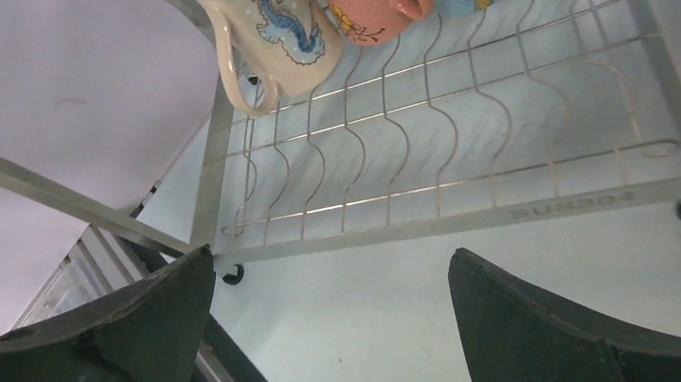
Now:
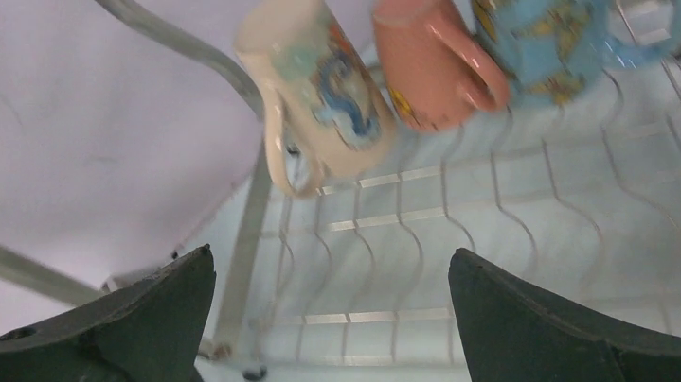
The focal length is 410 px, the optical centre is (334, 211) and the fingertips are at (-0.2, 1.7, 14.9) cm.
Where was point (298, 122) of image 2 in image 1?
[246, 42]
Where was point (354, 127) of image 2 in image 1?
[300, 44]
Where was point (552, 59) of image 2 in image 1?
out of view
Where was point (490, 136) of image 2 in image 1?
[423, 43]
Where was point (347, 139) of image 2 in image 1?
[294, 56]
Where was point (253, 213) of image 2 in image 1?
[217, 137]
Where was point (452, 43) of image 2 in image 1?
out of view
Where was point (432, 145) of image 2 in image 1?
[374, 57]
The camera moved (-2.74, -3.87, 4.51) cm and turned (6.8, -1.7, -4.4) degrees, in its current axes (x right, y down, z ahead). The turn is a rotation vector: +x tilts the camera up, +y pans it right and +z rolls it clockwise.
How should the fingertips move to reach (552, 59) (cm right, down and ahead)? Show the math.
In image 1: out of view, so can't triangulate
Depth ≈ 27.7 cm
Right of the camera ≈ 14.9 cm
Down from the camera ≈ -10.5 cm
Offset = (right, down, depth) - fingertips = (14.9, -10.5, 27.7) - (-0.2, 1.7, 14.9) = (15.1, -12.2, 12.8) cm
If I closed now, would that point be between the fingertips? no
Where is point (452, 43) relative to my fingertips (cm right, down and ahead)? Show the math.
In image 1: out of view, so can't triangulate
Depth ≈ 28.5 cm
Right of the camera ≈ 8.2 cm
Down from the camera ≈ -11.9 cm
Offset = (right, down, depth) - fingertips = (8.2, -11.9, 28.5) - (-0.2, 1.7, 14.9) = (8.4, -13.6, 13.6) cm
If I closed now, would that point be between the fingertips? no
